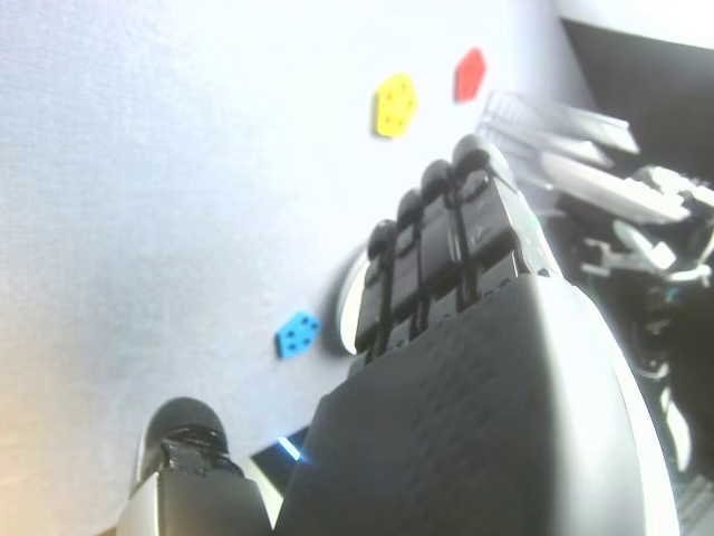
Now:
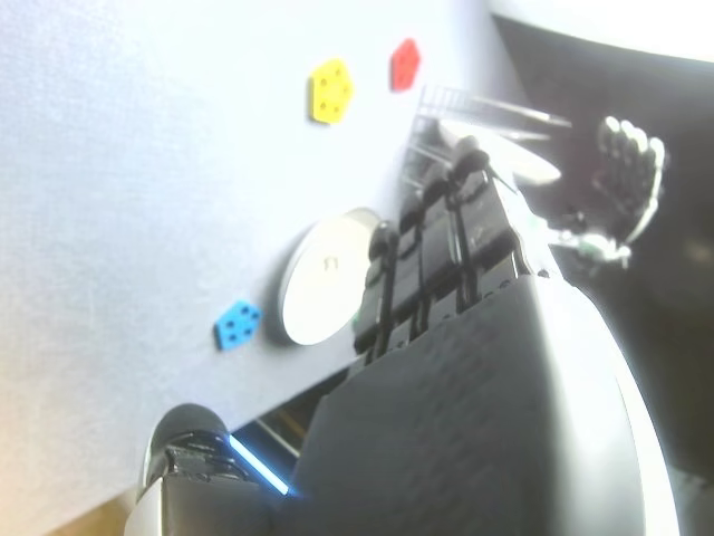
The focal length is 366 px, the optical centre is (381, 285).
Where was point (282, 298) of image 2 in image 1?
[341, 310]
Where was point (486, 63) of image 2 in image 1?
[554, 68]
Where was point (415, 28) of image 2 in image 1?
[481, 37]
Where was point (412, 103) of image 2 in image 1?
[476, 112]
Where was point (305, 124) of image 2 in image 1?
[368, 138]
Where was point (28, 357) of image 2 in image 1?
[109, 362]
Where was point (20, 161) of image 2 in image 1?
[110, 181]
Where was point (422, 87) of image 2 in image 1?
[487, 96]
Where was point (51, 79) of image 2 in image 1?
[140, 104]
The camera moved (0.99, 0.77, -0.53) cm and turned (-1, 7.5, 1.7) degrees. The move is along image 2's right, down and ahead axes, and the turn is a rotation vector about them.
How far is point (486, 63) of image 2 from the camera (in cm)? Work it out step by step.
Match in image 1: (554, 68)
Lens distortion: small
With the camera's turn undone = (554, 68) rotated by (1, -7.5, -1.7) degrees = (494, 66)
Shift in x = 494 - 486 = 8 px, too small to triangulate
Estimated depth ≈ 56.0 cm
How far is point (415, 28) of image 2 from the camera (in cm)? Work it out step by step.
Match in image 1: (481, 37)
Lens distortion: small
With the camera's turn undone = (481, 37) rotated by (1, -7.5, -1.7) degrees = (425, 32)
Shift in x = 425 - 415 = 10 px
Pixels from centre = 425 - 381 = 44 px
Depth = (focal length · move right - pixels from centre · move ahead) / shift = (366 · 0.99 - 44 · (-0.53)) / 10 = (362.34 - (-23.32)) / 10 = 385.66 / 10 = 38.6 cm
